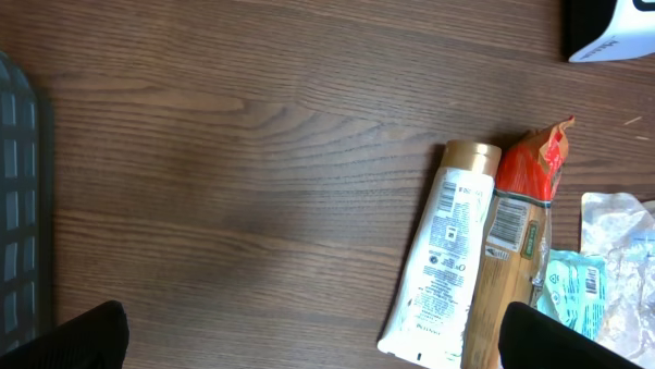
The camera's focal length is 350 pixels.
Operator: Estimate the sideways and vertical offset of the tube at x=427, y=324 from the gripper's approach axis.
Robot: right 10.9 cm and down 17.5 cm
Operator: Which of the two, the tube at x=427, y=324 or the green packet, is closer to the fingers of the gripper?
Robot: the tube
